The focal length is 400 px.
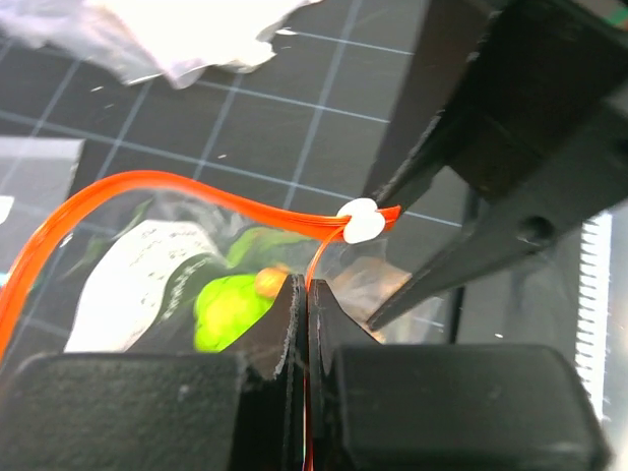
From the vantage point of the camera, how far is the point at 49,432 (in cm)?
3.0

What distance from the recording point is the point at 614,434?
12.96 inches

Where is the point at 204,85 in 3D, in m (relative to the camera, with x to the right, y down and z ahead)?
(-0.133, -0.181, 0.484)

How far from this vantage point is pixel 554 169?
0.345ft

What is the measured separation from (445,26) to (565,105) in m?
0.041

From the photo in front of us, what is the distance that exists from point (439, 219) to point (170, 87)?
0.354 meters

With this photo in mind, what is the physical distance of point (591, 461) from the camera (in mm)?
29

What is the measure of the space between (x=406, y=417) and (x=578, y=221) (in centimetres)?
10.1

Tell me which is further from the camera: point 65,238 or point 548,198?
point 65,238

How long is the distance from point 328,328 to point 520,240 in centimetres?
6.9

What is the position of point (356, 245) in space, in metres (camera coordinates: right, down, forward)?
(0.042, 0.010, 0.403)

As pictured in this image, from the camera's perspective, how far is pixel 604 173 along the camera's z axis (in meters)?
0.096

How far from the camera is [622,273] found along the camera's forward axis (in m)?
0.375

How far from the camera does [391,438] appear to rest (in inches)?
1.16

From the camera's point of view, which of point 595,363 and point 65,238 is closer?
point 595,363

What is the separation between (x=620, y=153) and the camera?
9.1 centimetres

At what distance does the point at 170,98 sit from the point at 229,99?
0.073m

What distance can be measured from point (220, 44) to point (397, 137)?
40.5cm

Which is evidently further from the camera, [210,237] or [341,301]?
[210,237]

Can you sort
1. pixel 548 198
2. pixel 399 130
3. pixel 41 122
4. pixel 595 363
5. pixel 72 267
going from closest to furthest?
pixel 548 198 < pixel 399 130 < pixel 595 363 < pixel 72 267 < pixel 41 122

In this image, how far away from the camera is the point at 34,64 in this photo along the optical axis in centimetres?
51.2

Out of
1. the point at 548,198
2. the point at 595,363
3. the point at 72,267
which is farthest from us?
the point at 72,267

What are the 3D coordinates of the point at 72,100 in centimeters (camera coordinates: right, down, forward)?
(-29.7, -16.6, 48.8)
